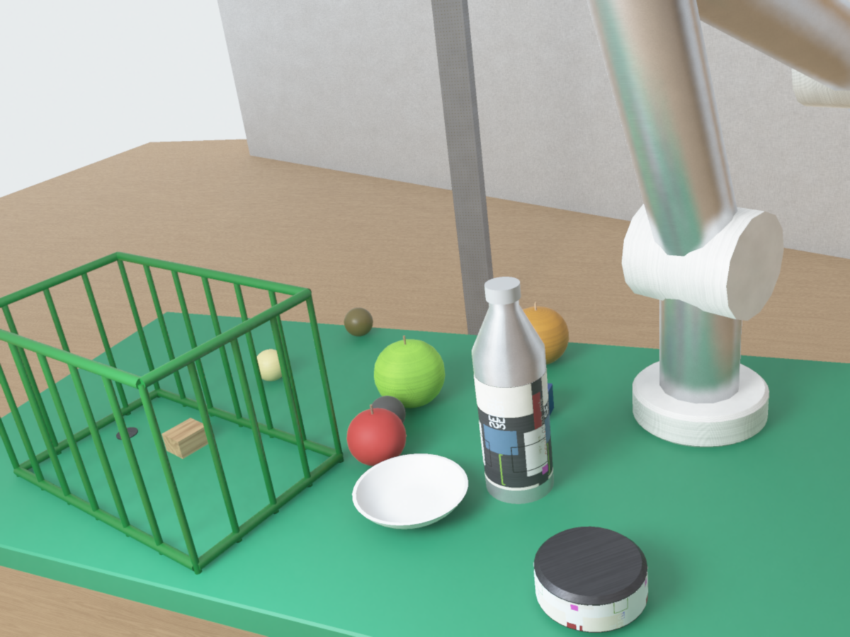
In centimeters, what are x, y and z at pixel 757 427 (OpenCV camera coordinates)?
(32.3, 10.6, 79.1)

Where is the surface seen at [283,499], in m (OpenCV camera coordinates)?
(-0.135, 0.173, 0.780)

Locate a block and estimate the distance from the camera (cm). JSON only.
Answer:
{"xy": [185, 438], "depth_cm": 88.3}

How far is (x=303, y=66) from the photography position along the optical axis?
16.012 feet

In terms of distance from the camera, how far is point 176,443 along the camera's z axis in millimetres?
882

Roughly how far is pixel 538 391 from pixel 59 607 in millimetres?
1456

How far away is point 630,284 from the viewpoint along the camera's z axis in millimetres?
795

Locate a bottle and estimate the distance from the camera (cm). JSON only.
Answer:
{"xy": [512, 398], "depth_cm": 70.0}

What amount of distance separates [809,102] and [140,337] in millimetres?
835

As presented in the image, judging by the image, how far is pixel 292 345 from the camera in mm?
1116

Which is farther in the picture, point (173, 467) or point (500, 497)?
point (173, 467)

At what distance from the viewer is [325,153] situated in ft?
16.559

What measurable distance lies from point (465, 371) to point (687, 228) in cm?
36.1

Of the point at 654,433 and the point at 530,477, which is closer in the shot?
the point at 530,477

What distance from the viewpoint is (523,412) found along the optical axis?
2.317 feet

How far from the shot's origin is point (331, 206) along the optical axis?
14.113 feet

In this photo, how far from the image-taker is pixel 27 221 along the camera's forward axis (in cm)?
478.7

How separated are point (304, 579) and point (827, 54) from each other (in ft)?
2.268

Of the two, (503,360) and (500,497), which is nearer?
(503,360)
